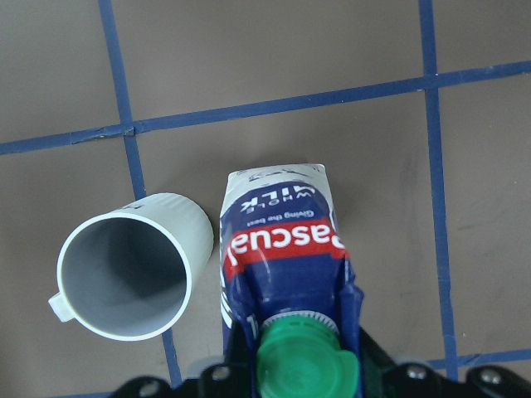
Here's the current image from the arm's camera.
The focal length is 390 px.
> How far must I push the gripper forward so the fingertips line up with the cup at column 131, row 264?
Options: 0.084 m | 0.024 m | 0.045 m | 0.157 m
0.157 m
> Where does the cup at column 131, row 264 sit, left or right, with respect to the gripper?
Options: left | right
left
